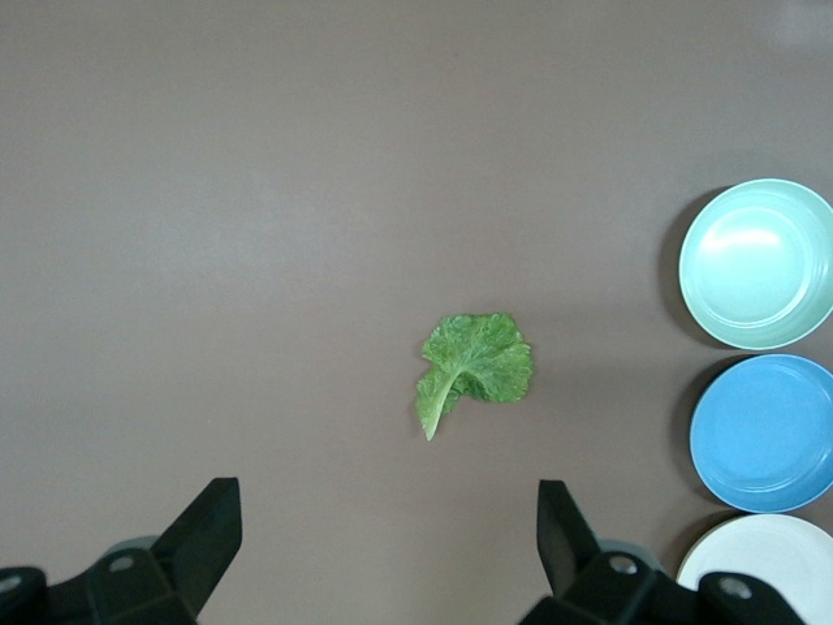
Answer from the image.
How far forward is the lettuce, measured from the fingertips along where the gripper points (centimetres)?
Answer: 44.0 centimetres
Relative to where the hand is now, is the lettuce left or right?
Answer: right
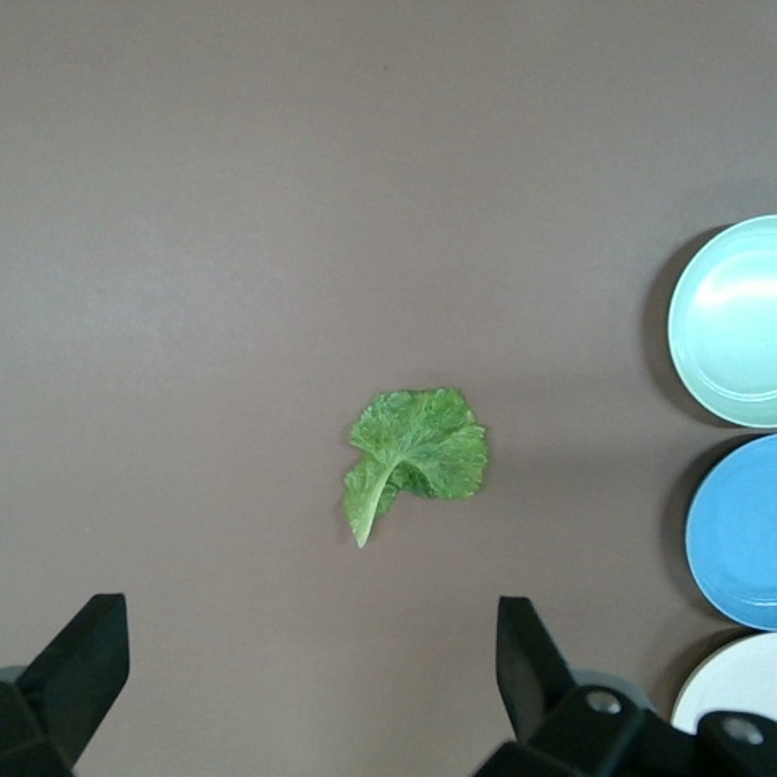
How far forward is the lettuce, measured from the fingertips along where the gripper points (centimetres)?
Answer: 44.0 centimetres
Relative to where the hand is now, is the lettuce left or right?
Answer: right
